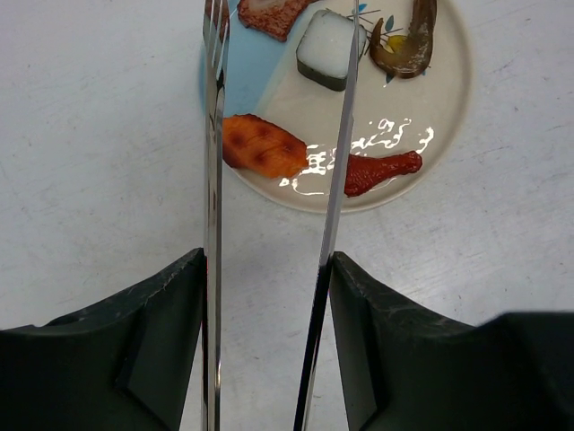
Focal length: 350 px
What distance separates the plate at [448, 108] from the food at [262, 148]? Straight line: 14.6 centimetres.
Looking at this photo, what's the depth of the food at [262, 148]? Approximately 25.7 centimetres.
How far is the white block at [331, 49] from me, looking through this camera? 24.6 centimetres or so.
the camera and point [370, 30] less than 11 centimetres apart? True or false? False.
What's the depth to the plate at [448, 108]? About 26.6 centimetres.
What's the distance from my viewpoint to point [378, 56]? Its depth is about 26.4 centimetres.
